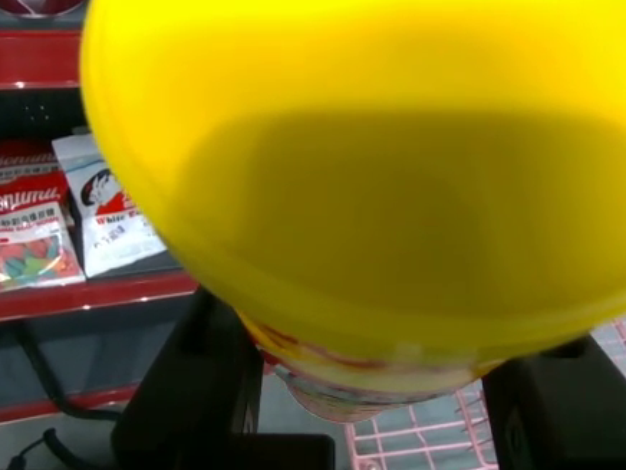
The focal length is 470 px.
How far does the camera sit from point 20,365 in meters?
0.993

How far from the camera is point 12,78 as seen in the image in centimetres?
35.3

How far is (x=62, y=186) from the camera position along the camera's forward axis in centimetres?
70.9

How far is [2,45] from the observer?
0.339 meters

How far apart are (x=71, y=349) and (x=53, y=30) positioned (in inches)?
33.46

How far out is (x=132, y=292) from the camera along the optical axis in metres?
0.708

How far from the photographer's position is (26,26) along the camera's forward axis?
1.118 ft

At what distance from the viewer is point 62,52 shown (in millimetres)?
351

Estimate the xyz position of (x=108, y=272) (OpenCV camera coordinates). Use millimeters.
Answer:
(-299, 55, 697)

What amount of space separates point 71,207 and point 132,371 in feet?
1.449

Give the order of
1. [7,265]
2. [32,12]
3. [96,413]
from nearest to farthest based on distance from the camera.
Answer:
1. [32,12]
2. [7,265]
3. [96,413]

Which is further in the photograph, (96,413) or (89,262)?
(96,413)

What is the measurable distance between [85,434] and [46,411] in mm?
91

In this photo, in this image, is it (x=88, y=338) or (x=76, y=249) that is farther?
(x=88, y=338)

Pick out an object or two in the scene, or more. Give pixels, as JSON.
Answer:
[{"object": "yellow-lidded can", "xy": [427, 144]}]

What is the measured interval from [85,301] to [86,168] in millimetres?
198

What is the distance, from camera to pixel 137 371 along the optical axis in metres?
1.019

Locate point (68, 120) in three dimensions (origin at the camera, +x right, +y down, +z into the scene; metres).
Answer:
(-0.407, -0.191, 0.792)
